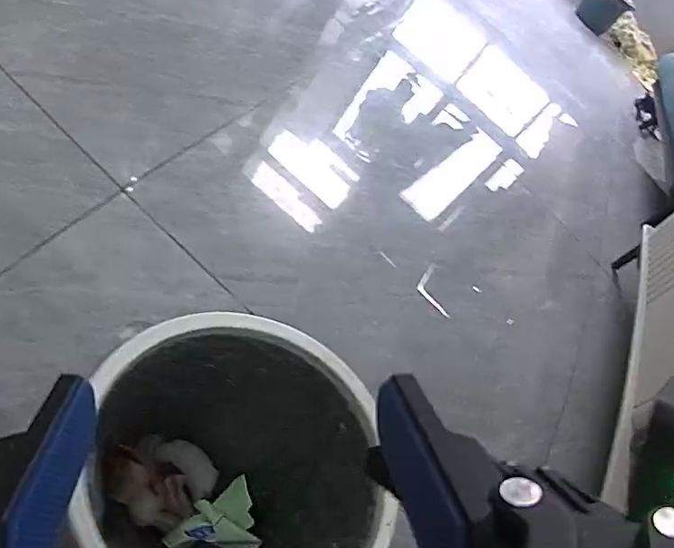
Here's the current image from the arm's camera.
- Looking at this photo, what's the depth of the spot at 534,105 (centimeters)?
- 164.2 centimeters
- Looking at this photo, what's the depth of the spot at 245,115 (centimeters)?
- 94.7 centimeters
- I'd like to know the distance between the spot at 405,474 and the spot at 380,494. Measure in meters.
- 0.340 meters
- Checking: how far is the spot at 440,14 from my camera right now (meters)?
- 1.658 meters
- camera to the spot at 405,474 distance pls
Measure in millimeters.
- 103 millimeters
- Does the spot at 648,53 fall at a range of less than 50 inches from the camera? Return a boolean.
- False
